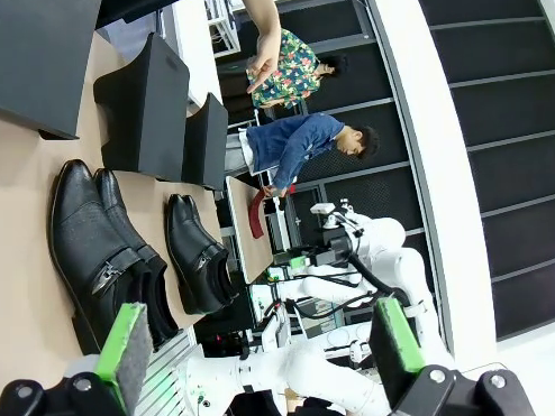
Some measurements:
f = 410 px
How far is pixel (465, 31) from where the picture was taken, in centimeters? I'd estimate 483.0 cm.
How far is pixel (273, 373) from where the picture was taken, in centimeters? I'd estimate 104.3 cm.
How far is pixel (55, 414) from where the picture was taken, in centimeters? I'd estimate 8.9 cm.
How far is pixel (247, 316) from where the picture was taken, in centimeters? I'd estimate 216.1 cm.
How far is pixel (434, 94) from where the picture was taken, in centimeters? I'd estimate 479.6 cm.
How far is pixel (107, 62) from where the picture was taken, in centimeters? I'd estimate 67.9 cm.
